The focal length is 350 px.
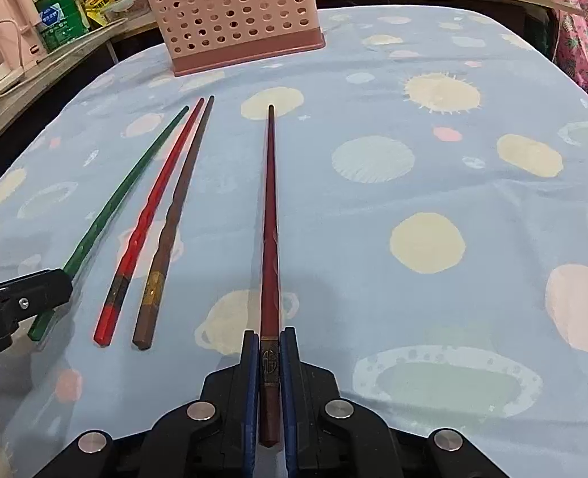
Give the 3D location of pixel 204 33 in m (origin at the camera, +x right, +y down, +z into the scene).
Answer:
(-0.098, -0.238, 0.346)

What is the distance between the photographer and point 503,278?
135 mm

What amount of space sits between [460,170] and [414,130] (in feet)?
0.158

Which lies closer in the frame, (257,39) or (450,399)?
(450,399)

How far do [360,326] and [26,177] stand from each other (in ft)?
1.234

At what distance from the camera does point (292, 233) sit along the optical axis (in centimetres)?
17.4

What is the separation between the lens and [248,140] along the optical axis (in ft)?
0.786

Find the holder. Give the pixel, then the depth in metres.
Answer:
(234, 9), 0.320 metres

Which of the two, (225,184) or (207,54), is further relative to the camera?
(207,54)

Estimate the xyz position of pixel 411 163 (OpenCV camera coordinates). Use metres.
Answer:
(0.068, -0.044, 0.194)

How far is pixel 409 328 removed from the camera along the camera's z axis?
0.130m

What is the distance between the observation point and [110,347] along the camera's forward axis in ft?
0.480

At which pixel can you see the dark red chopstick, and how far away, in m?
(269,214), 0.179 m

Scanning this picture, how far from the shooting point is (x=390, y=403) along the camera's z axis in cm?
11.2

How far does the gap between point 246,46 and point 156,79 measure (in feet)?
0.426

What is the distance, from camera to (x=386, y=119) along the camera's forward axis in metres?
0.228

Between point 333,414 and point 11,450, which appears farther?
point 11,450

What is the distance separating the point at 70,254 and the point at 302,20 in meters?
0.329

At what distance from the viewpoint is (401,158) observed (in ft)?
0.652
